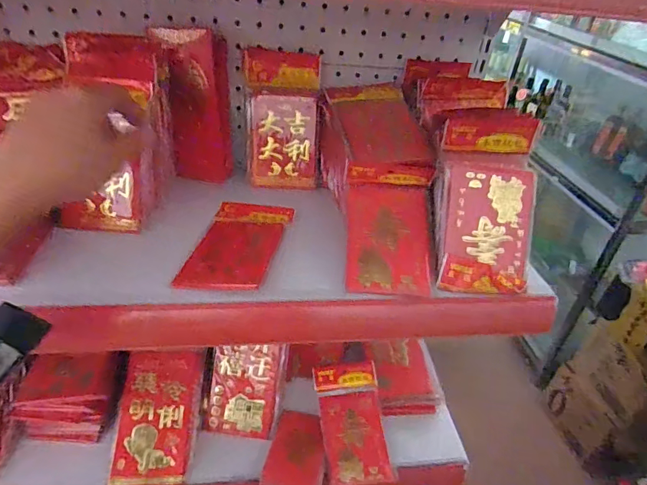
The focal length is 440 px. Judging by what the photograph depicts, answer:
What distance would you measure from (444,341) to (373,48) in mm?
1494

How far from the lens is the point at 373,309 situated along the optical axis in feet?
1.366

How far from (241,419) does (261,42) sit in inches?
18.90

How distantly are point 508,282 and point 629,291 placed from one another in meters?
1.121

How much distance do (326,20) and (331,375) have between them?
45.6 centimetres

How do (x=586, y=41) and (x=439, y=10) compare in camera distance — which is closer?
(x=439, y=10)

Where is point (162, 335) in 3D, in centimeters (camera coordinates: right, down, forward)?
(-14.2, 8.2, 39.0)

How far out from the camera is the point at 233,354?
60.7cm

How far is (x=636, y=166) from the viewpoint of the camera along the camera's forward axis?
1.560m

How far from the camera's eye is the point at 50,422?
55.0cm

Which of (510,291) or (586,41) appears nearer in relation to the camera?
(510,291)

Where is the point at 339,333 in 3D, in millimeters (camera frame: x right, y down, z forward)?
(16, 87, 425)

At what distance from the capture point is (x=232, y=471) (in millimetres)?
556

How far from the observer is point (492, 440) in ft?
5.835

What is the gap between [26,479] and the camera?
0.519 m

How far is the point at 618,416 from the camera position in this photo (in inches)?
52.65

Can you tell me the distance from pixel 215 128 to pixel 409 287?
0.960ft

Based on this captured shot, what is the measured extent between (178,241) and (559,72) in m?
1.965

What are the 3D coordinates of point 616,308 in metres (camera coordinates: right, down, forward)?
(0.883, 0.198, 1.337)

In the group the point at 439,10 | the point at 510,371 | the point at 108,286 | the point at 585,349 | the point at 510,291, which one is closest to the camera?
the point at 510,291

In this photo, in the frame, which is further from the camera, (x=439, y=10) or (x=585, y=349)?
(x=585, y=349)

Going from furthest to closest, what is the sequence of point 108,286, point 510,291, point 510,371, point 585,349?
point 510,371 → point 585,349 → point 108,286 → point 510,291

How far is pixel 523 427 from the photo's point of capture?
167.6cm
